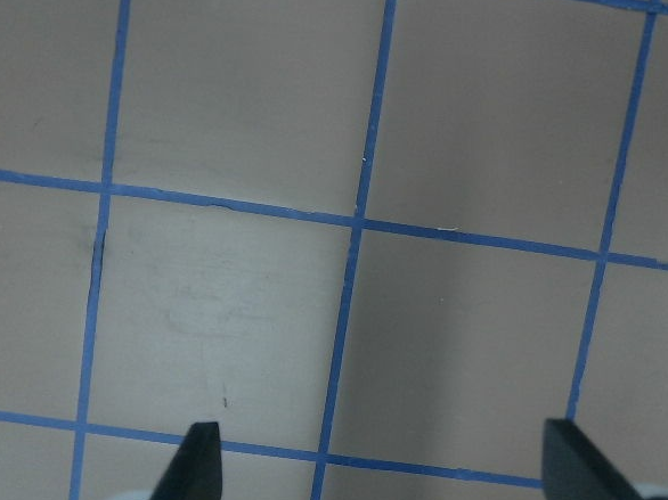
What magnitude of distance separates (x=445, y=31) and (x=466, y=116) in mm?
81

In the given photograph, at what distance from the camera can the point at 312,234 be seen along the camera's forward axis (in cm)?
50.7

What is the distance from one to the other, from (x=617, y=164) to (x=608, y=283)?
0.116m

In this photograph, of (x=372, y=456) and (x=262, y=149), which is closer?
(x=262, y=149)

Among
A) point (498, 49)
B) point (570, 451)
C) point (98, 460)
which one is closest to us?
point (570, 451)

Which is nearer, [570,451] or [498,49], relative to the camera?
[570,451]

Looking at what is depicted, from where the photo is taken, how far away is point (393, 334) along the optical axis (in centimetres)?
51.9

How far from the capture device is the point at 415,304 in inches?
20.32

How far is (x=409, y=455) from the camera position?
53.4 cm

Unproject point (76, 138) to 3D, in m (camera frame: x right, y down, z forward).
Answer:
(-0.241, -0.105, 0.495)

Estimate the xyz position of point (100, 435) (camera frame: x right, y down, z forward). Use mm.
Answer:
(-232, 185, 529)

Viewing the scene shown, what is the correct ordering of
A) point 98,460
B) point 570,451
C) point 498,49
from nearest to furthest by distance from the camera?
point 570,451 → point 498,49 → point 98,460

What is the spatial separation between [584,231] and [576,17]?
0.202m

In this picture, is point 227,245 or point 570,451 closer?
point 570,451

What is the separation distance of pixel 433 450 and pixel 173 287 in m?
0.305

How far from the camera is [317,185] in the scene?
502mm

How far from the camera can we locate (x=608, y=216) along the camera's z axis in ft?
1.667

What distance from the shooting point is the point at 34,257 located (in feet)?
1.665

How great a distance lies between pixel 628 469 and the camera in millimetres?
538

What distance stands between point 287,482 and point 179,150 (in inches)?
13.59

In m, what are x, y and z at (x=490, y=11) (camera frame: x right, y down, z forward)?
(0.146, -0.222, 0.485)

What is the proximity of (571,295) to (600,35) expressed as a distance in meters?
0.248

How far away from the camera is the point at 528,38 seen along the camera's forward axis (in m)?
0.488
